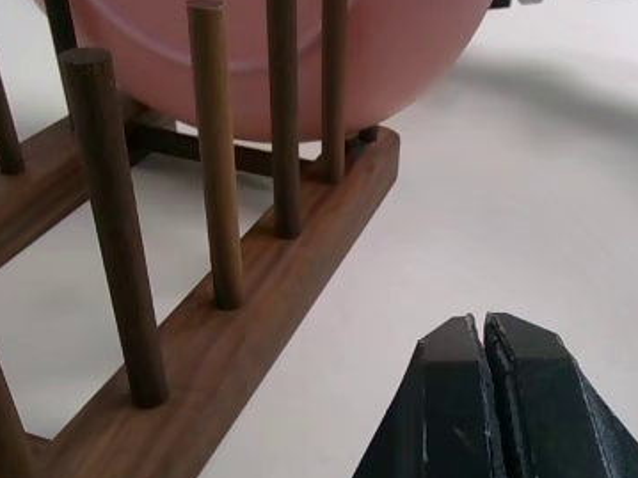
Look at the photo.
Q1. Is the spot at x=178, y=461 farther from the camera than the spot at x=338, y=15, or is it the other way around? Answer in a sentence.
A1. The farther one is the spot at x=338, y=15.

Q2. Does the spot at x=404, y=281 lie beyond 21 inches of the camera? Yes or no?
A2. No.

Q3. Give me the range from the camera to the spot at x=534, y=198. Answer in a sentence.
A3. Its depth is about 11.2 inches.

